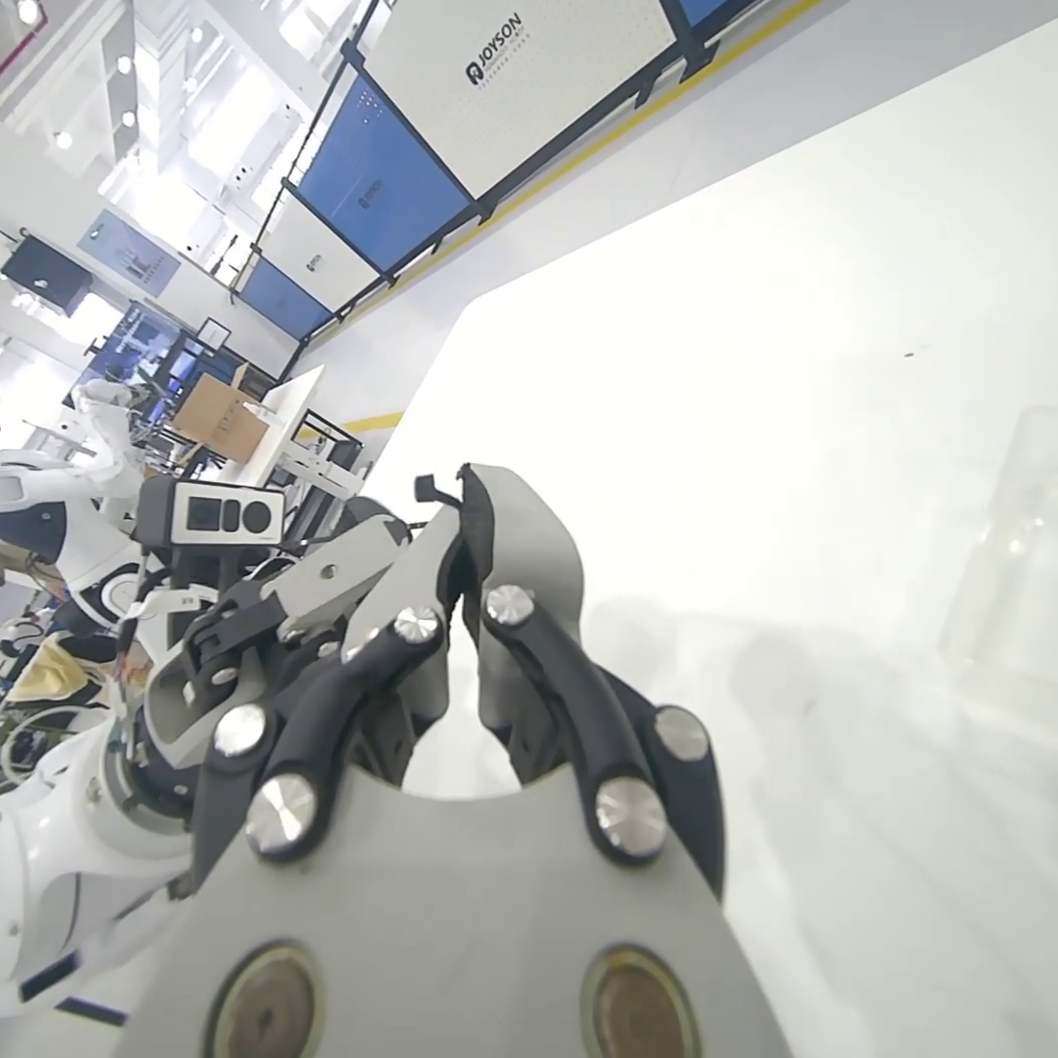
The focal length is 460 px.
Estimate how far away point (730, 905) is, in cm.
17.6
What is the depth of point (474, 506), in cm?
11.1
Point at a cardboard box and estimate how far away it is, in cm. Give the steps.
Pixel: (213, 417)
Edge pixels: (206, 446), (240, 391)
Size in the image = sqrt((240 - 206)^2 + (446 - 391)^2) = 65 px
Real size: about 22.4 cm
Depth = focal length * real size / size in the image = 460 * 22.4 / 65 = 158.5 cm
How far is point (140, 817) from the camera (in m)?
0.188
